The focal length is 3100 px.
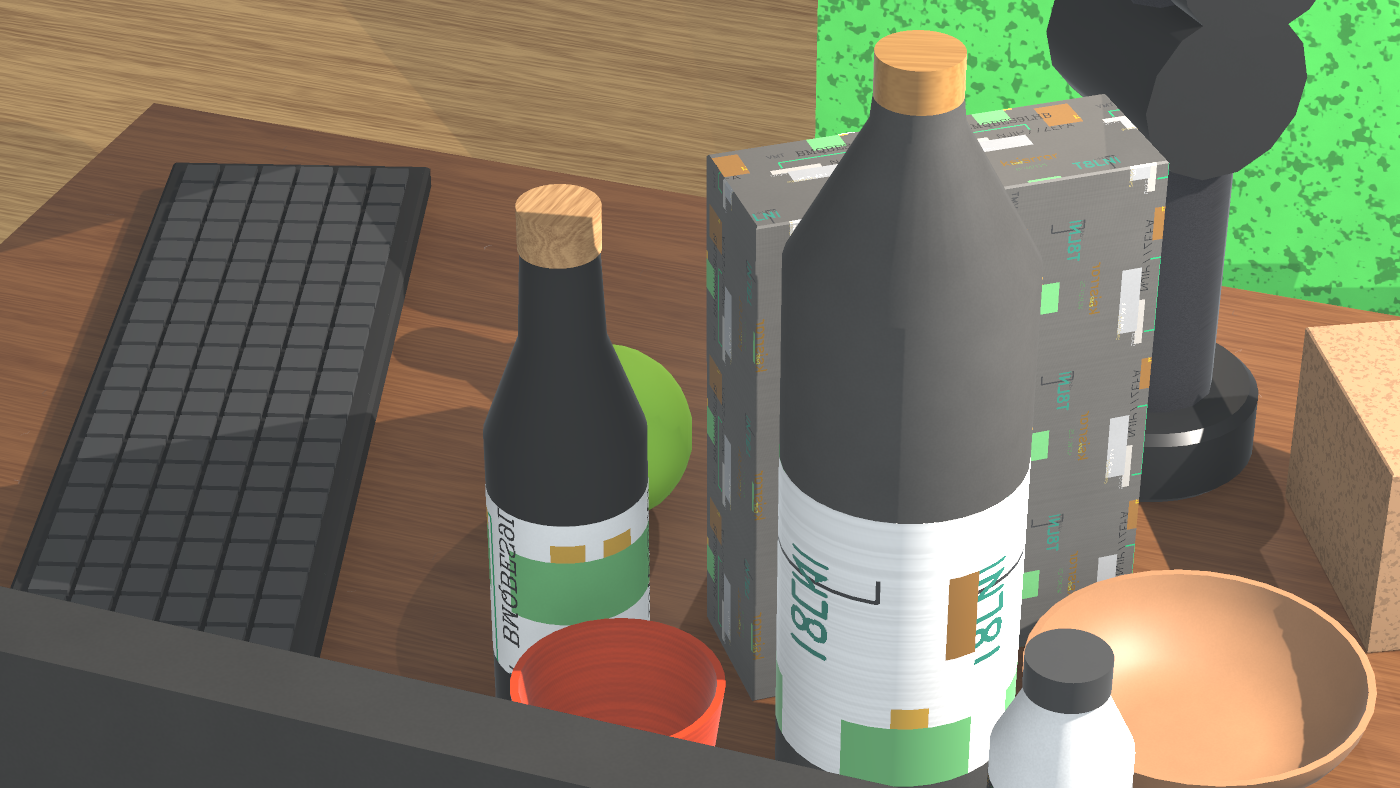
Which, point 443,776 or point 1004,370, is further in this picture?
point 1004,370

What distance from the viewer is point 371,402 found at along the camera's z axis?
54.16 inches

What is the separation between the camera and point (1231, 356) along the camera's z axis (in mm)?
1365

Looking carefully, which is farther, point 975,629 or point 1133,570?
point 1133,570

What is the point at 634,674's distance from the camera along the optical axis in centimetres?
112.8

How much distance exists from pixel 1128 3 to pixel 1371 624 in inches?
10.47

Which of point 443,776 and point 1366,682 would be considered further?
point 1366,682

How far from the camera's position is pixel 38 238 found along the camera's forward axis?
1.525 meters

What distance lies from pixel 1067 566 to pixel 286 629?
311 mm

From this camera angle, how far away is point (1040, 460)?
3.929ft

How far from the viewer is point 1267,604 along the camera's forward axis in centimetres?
122.1

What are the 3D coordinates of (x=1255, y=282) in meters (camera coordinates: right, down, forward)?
(0.437, -0.088, 2.439)

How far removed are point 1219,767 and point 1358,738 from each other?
0.058 m

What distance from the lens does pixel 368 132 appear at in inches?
133.56

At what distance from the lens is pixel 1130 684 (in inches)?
47.95

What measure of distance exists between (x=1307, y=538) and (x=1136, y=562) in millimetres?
75

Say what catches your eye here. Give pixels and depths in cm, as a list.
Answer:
- bottle [563,444]: 110.3 cm
- keyboard [235,403]: 136.8 cm

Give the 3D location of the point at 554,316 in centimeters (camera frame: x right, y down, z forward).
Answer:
(-5.1, -2.7, 108.8)
